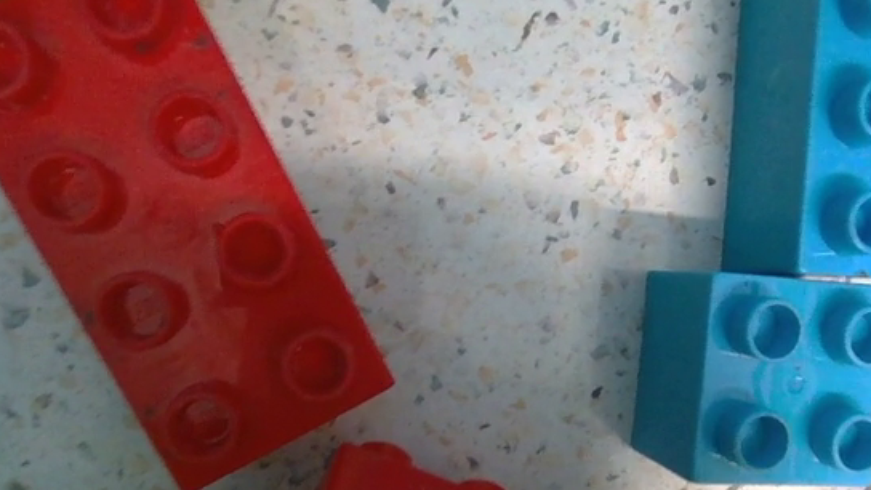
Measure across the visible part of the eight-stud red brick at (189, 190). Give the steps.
True size ≈ 3.1 cm
Edge pixels: (48, 266), (271, 147)
Size in the image = √((271 − 48)² + (266 − 147)²) = 253 px
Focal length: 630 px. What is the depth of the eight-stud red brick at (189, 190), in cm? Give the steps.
Distance = focal length × true size / size in the image = 630 × 3.1 / 253 = 7.7 cm
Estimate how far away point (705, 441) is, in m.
0.092
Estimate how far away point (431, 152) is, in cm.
10.1
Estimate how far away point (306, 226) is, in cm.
8.0
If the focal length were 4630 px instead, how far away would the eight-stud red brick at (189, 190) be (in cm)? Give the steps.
Distance = focal length × true size / size in the image = 4630 × 3.1 / 253 = 56.7 cm
